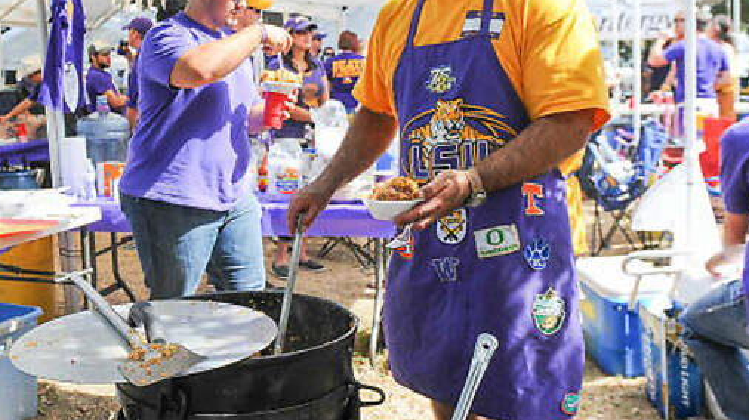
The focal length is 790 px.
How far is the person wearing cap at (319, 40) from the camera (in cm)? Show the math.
Endpoints: (320, 29), (314, 58)
Physical size ~ 28.6 cm
Size in pixels = sqrt((320 - 314)**2 + (58 - 29)**2) = 30 px
Distance from the camera = focal length * physical size / size in pixels = 790 * 28.6 / 30 = 753.1 cm
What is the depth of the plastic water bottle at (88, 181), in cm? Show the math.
Endpoints: (87, 158), (90, 200)
Physical size ~ 23.8 cm
Size in pixels = sqrt((90 - 87)**2 + (200 - 158)**2) = 42 px
Distance from the camera = focal length * physical size / size in pixels = 790 * 23.8 / 42 = 447.7 cm
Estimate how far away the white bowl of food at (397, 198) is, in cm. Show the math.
Endpoints: (369, 213), (418, 183)
Physical size ~ 12.1 cm
Size in pixels = sqrt((418 - 369)**2 + (213 - 183)**2) = 57 px
Distance from the camera = focal length * physical size / size in pixels = 790 * 12.1 / 57 = 167.7 cm
